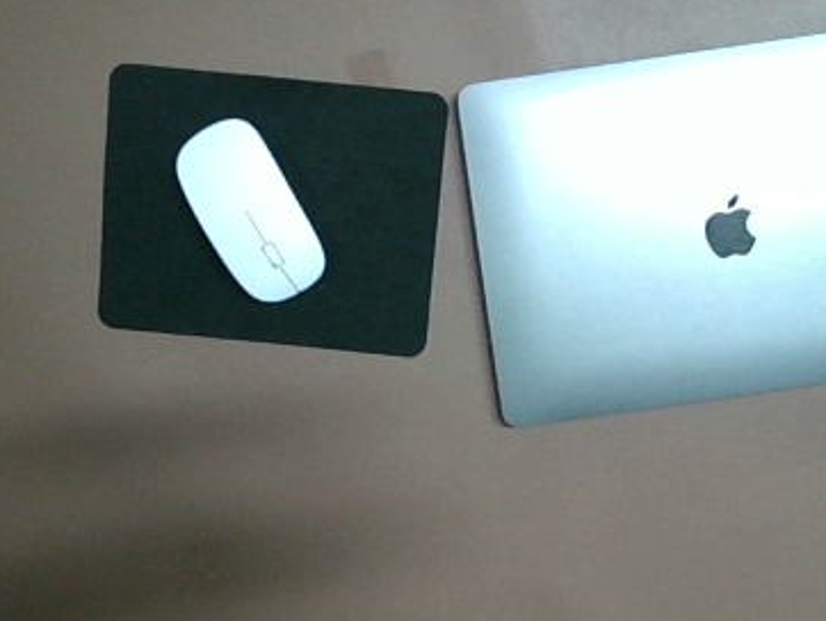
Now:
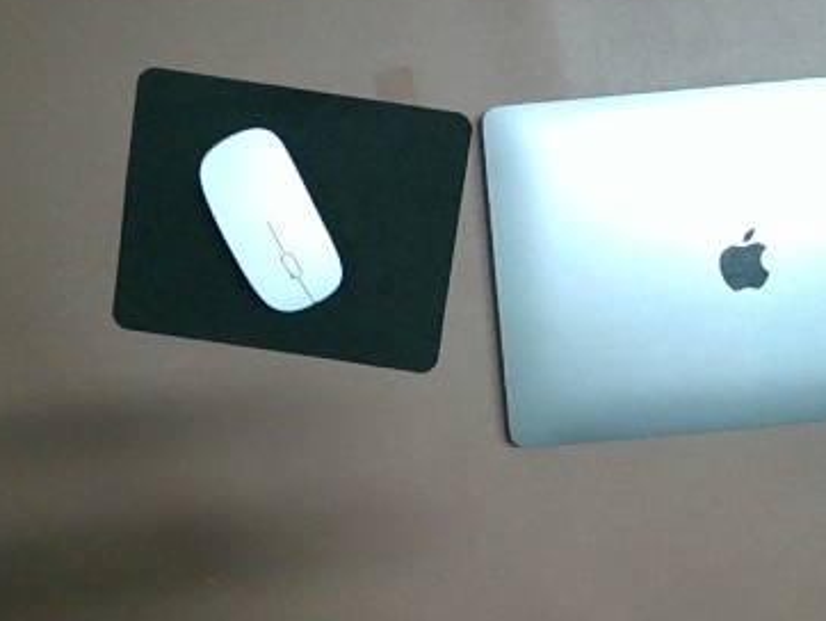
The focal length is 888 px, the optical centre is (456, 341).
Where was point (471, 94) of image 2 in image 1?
[445, 73]
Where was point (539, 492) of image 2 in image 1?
[535, 471]
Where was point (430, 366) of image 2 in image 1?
[418, 349]
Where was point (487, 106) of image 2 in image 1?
[462, 84]
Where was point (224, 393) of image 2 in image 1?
[214, 388]
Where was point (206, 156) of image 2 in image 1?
[182, 149]
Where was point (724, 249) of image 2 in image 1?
[709, 217]
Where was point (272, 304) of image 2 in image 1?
[256, 295]
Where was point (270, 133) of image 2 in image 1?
[245, 123]
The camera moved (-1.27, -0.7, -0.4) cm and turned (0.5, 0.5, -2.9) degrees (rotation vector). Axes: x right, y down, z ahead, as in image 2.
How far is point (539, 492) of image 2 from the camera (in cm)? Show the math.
Same point in image 1: (535, 471)
Lens distortion: small
With the camera's turn undone = (535, 471) rotated by (-0.5, -0.5, 2.9) degrees = (520, 482)
Parallax in x = 520 - 539 = -19 px
Pixels from centre = 520 - 456 = 64 px
Depth = (focal length · move right - pixels from centre · move ahead) / parallax = (888 · (-1.27) - 64 · (-0.4)) / (-19) = (-1127.76 - (-25.6)) / (-19) = -1102.16 / (-19) = 58.0 cm
